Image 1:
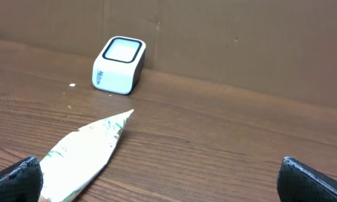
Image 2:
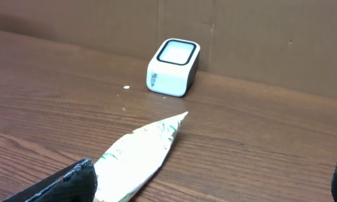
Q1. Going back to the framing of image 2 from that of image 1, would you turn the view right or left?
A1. Left.

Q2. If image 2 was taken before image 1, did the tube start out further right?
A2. Yes.

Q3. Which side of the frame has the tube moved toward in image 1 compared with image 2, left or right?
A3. Left.

